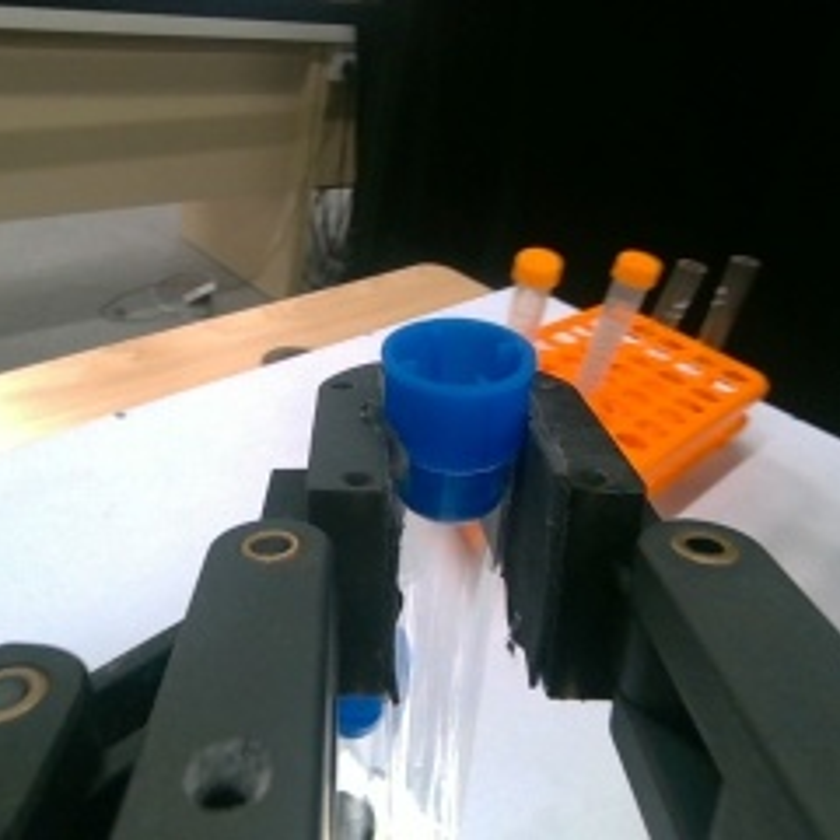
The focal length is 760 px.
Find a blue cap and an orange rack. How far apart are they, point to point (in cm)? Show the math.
Blue cap: pixel (460, 358), depth ≈ 10.7 cm
Orange rack: pixel (677, 393), depth ≈ 44.6 cm
Gap across the image ≈ 17.1 cm
Depth gap = 44.6 − 10.7 = 33.9 cm
Total distance = √(gap across the image² + depth gap²) = √(17.1² + 33.9²) = 38.0 cm
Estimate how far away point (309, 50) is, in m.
1.713
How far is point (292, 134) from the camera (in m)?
1.817
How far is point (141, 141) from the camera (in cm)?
158.8
